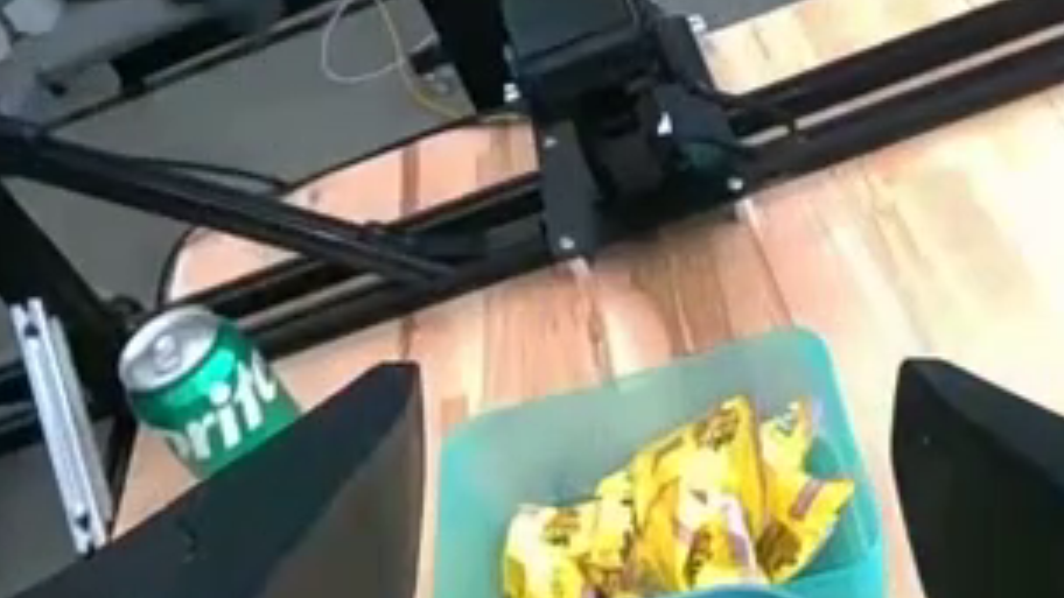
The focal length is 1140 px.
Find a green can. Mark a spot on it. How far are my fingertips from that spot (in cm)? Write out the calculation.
Where the fingertips would meet: at (677, 405), depth: about 10.9 cm
Green can: at (208, 393), depth: about 56.2 cm
Ahead = object depth - fingertip depth = 56.2 - 10.9 = 45.3 cm
Right of the fingertips: about -18.9 cm
Down from the fingertips: about 7.1 cm
Total distance = sqrt(ahead^2 + right^2 + down^2) = sqrt(45.3^2 + (-18.9)^2 + 7.1^2) = 49.6 cm
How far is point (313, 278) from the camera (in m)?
0.761
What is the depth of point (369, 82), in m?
2.751
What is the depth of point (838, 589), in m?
0.444
